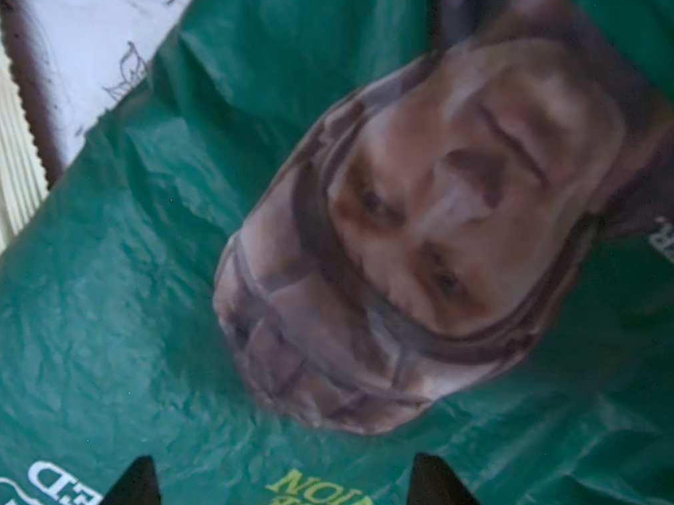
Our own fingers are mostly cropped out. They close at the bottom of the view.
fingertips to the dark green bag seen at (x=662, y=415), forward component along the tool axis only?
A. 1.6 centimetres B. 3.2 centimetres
A.
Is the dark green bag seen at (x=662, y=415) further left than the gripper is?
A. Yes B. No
B.
